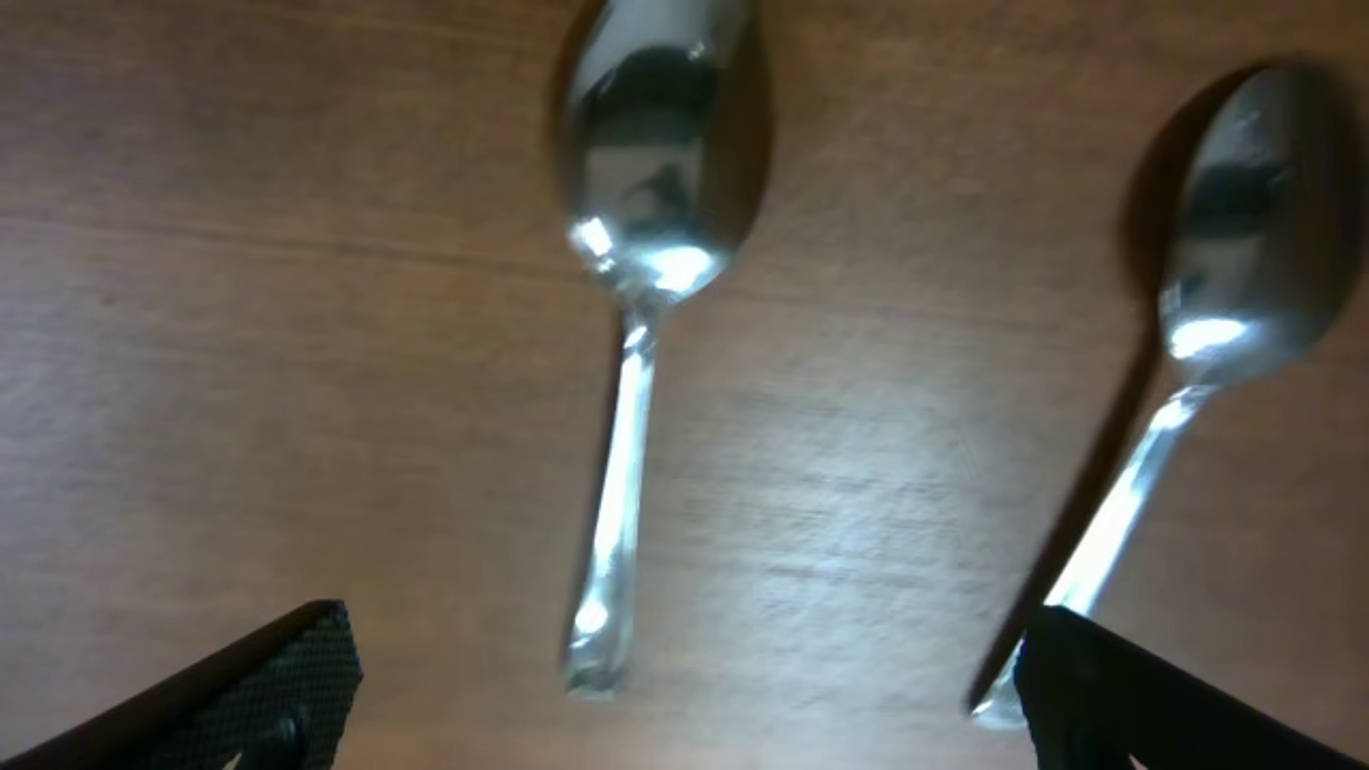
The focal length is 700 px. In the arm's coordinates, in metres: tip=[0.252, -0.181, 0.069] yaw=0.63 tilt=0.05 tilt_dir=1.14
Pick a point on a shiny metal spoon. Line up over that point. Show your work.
Shiny metal spoon: at (1263, 276)
Going straight down, the gripper lands at: (665, 396)
Error right in the image ≈ 0.124 m
Error up in the image ≈ 0.033 m
Image right, in the arm's axes = (cos(yaw), sin(yaw)) = (cos(0.63), sin(0.63)) = (0.808, 0.589)
Image up, in the arm's axes = (-sin(yaw), cos(yaw)) = (-0.589, 0.808)
Move = error right × image right + error up × image up = 0.124 × (0.808, 0.589) + 0.033 × (-0.589, 0.808) = (0.081, 0.100) m
Target = tip + move = (0.252, -0.181) + (0.081, 0.100) = (0.333, -0.081) m
Length of the move = √(0.081² + 0.100²) = 0.129 m
Lined up before the move (within 0.02 m)? 0.129 ≥ 0.02, so no
